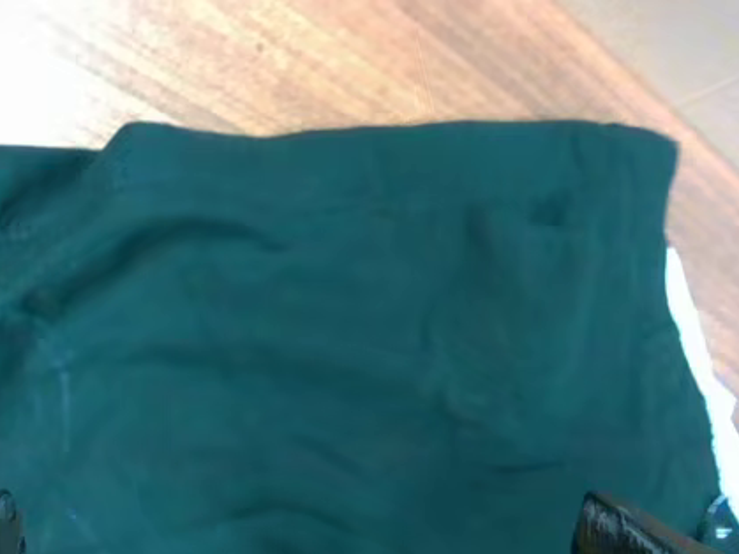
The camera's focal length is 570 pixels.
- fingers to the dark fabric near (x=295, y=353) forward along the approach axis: 16 centimeters.
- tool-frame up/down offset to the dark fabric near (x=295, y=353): 6 centimeters down.
